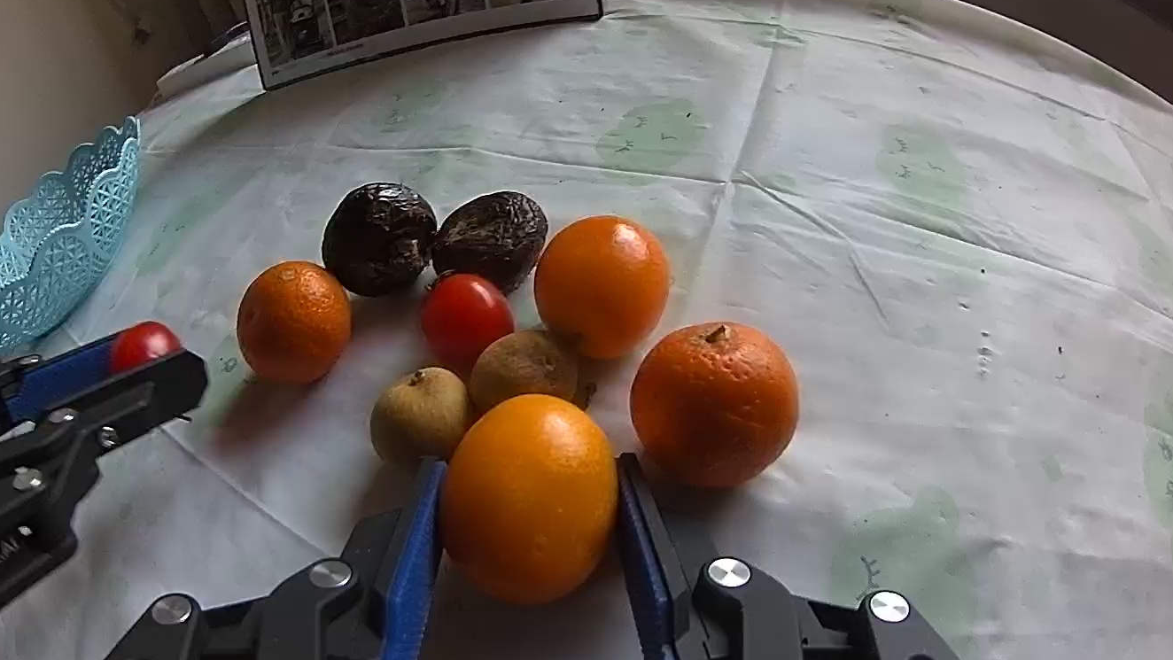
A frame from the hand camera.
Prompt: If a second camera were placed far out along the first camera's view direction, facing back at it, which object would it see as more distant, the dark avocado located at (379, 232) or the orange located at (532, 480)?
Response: the orange

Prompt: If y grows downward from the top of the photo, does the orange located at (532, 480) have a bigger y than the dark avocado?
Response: yes

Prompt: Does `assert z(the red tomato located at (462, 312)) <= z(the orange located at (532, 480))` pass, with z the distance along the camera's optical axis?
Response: no

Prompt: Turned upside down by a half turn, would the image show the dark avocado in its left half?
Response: no

